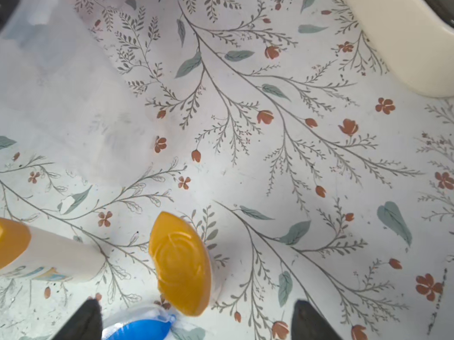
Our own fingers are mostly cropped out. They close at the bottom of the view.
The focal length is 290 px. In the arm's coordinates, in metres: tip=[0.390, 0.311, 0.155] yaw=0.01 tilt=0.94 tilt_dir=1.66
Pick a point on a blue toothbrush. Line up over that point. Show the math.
Blue toothbrush: at (135, 332)
Going straight down, the gripper lands at: (217, 315)
Offset right in the image ≈ -0.058 m
Offset up in the image ≈ -0.010 m
Image right, in the arm's axes = (cos(yaw), sin(yaw)) = (cos(0.01), sin(0.01)) = (1.000, 0.010)
Image up, in the arm's axes = (-sin(yaw), cos(yaw)) = (-0.010, 1.000)
Move = offset right × image right + offset up × image up = -0.058 × (1.000, 0.010) + (-0.010) × (-0.010, 1.000) = (-0.058, -0.011) m
New position = tip + move = (0.390, 0.311) + (-0.058, -0.011) = (0.332, 0.300) m
Length of the move = √((-0.058)² + (-0.011)²) = 0.059 m
Lined up to begin with (within 0.02 m)? 0.059 ≥ 0.02, so no
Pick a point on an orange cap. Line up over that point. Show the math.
Orange cap: at (181, 263)
Going straight down, the gripper lands at: (217, 315)
Offset right in the image ≈ -0.010 m
Offset up in the image ≈ 0.018 m
Image right, in the arm's axes = (cos(yaw), sin(yaw)) = (cos(0.01), sin(0.01)) = (1.000, 0.010)
Image up, in the arm's axes = (-sin(yaw), cos(yaw)) = (-0.010, 1.000)
Move = offset right × image right + offset up × image up = -0.010 × (1.000, 0.010) + 0.018 × (-0.010, 1.000) = (-0.010, 0.018) m
New position = tip + move = (0.390, 0.311) + (-0.010, 0.018) = (0.380, 0.329) m
Length of the move = √((-0.010)² + 0.018²) = 0.021 m
Lined up to begin with (within 0.02 m)? 0.021 ≥ 0.02, so no
